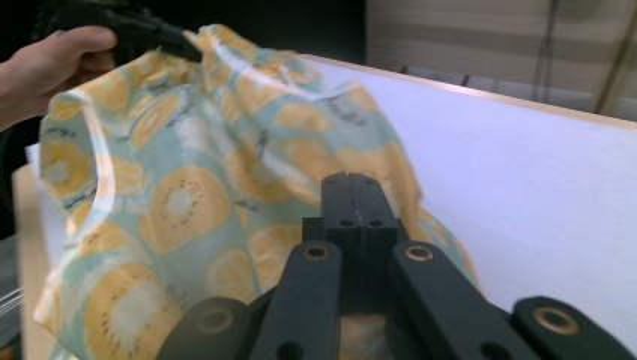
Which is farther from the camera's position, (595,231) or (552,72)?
(552,72)

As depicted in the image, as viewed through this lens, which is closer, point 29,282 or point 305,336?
point 305,336

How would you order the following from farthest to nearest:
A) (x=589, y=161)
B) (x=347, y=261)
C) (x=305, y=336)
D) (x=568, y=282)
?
(x=589, y=161) > (x=568, y=282) > (x=347, y=261) > (x=305, y=336)

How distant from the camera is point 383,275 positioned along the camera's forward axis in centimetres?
8.0

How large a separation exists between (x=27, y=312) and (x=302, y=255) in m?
0.343

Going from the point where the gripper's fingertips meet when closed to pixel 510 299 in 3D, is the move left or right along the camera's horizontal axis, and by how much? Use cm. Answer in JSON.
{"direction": "right", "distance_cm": 11.8}

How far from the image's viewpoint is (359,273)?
0.263 ft

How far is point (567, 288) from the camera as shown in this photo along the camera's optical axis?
8.41 inches

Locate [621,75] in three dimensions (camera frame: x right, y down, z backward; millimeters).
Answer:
(1064, -365, -1141)

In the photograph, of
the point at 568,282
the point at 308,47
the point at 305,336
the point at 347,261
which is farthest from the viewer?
the point at 308,47

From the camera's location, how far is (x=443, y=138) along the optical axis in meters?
0.368

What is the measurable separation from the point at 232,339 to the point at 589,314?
241 millimetres

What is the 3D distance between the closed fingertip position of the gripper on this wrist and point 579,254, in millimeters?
218

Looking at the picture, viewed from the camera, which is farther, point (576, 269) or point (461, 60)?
point (461, 60)

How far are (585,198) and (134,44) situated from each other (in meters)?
0.415

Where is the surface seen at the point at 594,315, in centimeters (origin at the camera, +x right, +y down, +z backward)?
(16.8, 8.3, -19.8)

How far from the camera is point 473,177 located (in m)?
0.311

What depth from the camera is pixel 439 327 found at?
5.0 centimetres

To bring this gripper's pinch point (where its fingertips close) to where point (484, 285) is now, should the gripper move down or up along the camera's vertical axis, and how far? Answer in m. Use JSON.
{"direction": "down", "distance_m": 0.067}

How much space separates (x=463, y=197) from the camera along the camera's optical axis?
29.4 cm

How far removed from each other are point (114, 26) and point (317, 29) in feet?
3.383

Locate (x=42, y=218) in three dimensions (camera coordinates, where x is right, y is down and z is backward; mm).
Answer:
(-315, 44, -371)

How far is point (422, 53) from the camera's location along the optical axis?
1.535 m

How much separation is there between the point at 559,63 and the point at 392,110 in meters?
1.181

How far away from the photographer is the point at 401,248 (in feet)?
0.237

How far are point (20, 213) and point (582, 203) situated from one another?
1.992 ft

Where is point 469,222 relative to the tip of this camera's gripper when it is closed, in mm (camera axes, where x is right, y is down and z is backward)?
(117, 29, -158)
